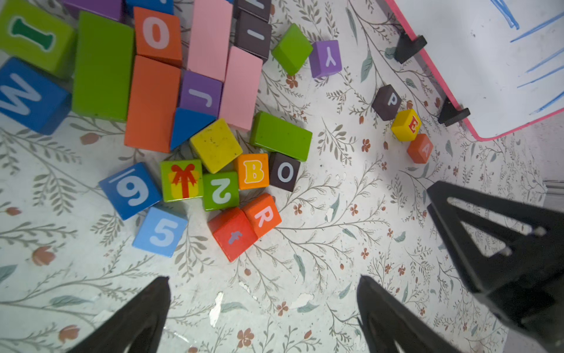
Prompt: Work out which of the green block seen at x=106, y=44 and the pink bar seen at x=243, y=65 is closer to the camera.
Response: The green block.

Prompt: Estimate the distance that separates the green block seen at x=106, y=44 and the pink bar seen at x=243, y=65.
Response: About 9.4 centimeters.

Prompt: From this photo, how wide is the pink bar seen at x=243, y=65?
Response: About 2.9 centimeters.

